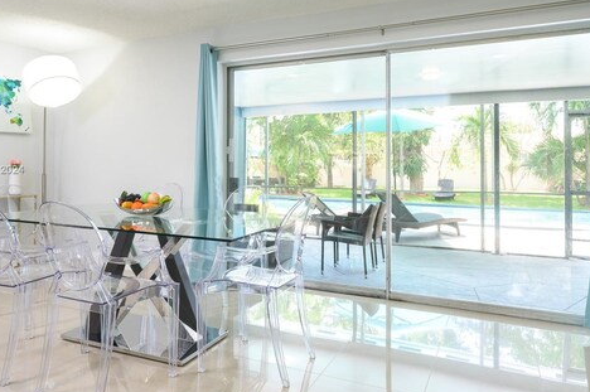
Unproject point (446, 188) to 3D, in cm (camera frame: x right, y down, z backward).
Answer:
(128, -7, -392)

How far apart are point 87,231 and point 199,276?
1046 millimetres

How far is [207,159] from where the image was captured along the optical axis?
433 cm

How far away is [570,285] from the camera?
3.65 meters

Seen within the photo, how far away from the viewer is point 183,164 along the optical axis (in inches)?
181

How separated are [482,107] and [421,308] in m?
1.70

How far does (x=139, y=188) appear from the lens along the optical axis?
484 centimetres

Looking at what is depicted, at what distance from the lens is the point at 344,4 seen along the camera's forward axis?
3.82 metres

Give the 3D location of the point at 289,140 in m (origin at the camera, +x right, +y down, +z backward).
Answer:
(-0.06, -0.55, -4.42)

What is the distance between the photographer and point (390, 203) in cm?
407

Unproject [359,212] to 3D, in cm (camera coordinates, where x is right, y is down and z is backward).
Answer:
(59, 14, -421)

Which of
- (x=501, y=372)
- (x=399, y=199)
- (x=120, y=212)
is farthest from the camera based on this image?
(x=399, y=199)

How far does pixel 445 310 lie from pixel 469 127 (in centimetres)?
149

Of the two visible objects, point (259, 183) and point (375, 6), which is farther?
point (259, 183)

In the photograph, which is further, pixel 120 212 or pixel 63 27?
pixel 63 27

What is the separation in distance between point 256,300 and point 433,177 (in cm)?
185

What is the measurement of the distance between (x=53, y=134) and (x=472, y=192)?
15.3 feet

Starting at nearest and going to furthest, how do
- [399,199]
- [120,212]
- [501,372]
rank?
[501,372] < [120,212] < [399,199]

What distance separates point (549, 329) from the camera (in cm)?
338

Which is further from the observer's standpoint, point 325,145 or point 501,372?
point 325,145

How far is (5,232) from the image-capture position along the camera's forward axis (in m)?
2.62

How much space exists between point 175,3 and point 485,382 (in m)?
3.51

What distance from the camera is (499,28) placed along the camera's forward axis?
3.49 meters
